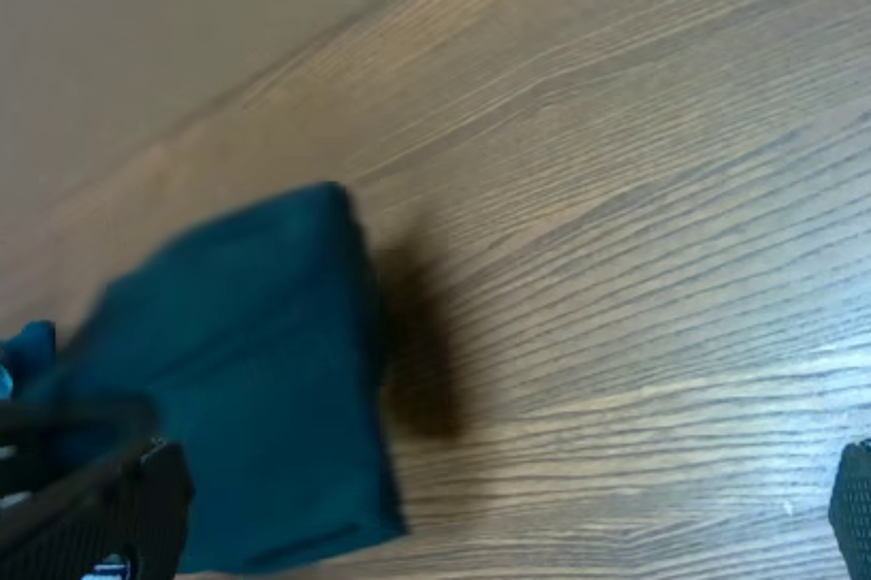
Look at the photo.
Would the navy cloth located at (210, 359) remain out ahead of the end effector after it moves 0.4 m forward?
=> no
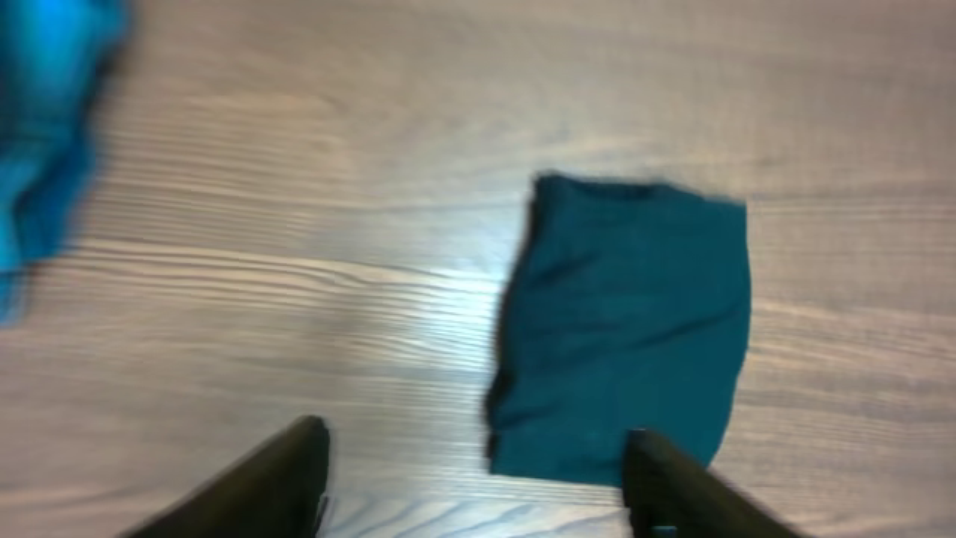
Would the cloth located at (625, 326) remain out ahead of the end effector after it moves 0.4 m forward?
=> no
